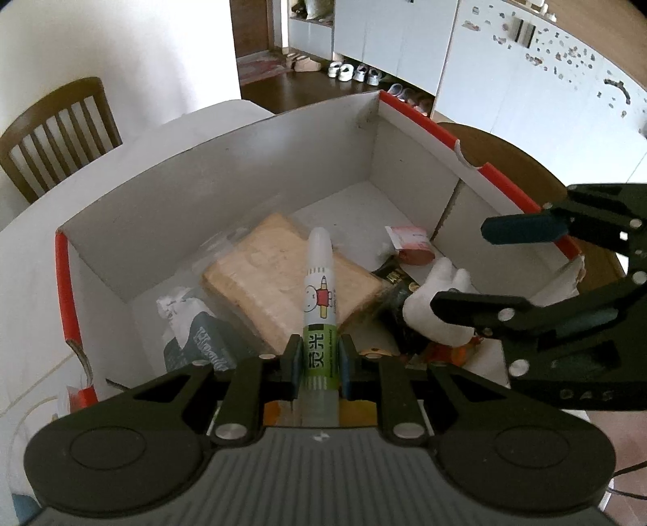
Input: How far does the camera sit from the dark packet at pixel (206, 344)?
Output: The camera is 0.133 m from the dark packet at pixel (206, 344).
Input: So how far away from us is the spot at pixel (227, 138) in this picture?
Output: Its depth is about 0.188 m.
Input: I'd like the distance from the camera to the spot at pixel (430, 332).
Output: Estimated at 0.180 m.
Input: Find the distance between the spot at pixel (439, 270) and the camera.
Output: 0.196 m.
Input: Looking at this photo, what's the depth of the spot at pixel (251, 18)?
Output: It's 2.036 m away.
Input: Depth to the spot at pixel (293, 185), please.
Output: It's 0.262 m away.
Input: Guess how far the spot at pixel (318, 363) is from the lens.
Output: Roughly 0.144 m from the viewpoint.
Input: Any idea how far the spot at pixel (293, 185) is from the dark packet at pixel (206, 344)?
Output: The distance is about 0.172 m.
